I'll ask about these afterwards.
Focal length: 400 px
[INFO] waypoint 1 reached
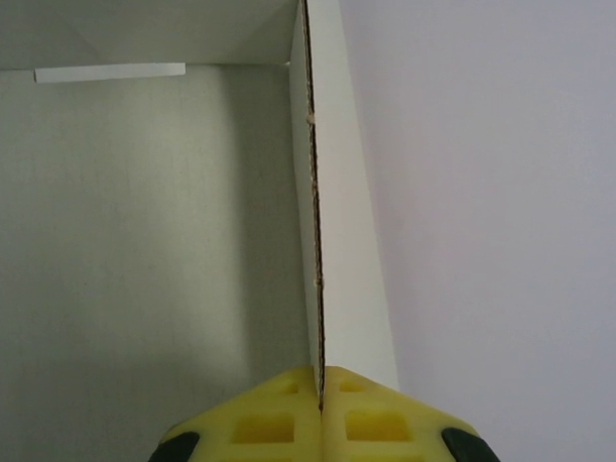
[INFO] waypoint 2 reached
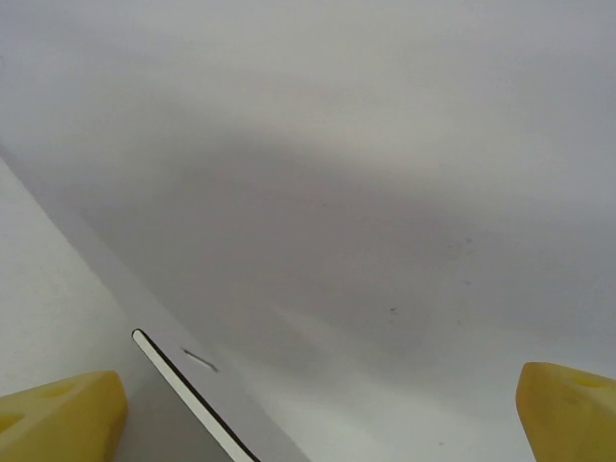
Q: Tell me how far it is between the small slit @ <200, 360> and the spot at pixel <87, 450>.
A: 0.20 m.
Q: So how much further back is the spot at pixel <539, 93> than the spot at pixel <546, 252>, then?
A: 0.05 m.
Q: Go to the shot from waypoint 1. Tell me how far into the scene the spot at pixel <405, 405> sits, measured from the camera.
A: 0.07 m.
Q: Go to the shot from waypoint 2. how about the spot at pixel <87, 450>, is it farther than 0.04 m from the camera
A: Yes.
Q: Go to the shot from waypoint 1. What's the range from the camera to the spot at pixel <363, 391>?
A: 0.08 m.
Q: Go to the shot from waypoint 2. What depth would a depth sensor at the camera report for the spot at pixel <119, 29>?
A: 0.42 m.
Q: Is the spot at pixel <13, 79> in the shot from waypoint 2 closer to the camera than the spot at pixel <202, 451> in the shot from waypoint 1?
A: No.
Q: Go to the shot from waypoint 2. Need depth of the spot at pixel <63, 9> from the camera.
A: 0.45 m.
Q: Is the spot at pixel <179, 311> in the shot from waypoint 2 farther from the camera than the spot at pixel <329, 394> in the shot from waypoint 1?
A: Yes.
